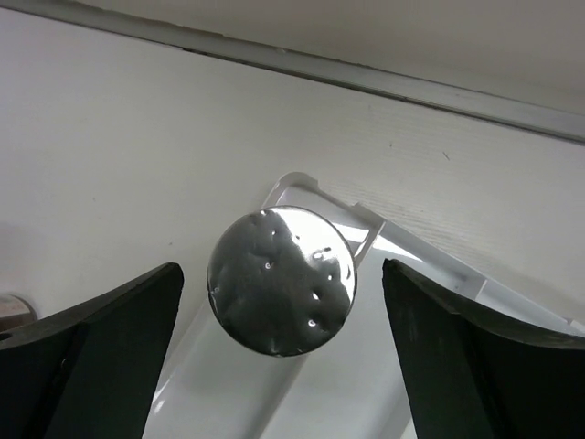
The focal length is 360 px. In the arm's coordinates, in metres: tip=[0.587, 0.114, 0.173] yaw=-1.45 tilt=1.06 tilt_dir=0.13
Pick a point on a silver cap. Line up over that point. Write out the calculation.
Silver cap: pixel (281, 279)
Going straight down, the gripper lands at: (281, 268)
Gap right in the picture: about 0.000 m
Gap up in the picture: about -0.005 m
Picture right, in the arm's axes = (cos(yaw), sin(yaw)) = (cos(-1.45), sin(-1.45)) = (0.121, -0.993)
Picture up, in the arm's axes = (-sin(yaw), cos(yaw)) = (0.993, 0.121)
Move = gap right * picture right + gap up * picture up = 0.000 * (0.121, -0.993) + (-0.005) * (0.993, 0.121) = (-0.005, -0.001) m
Goal = tip + move = (0.587, 0.114) + (-0.005, -0.001) = (0.582, 0.113) m
Length of the move = sqrt((-0.005)^2 + (-0.001)^2) = 0.005 m
Already lined up (within 0.02 m)? 0.005 < 0.02, so yes
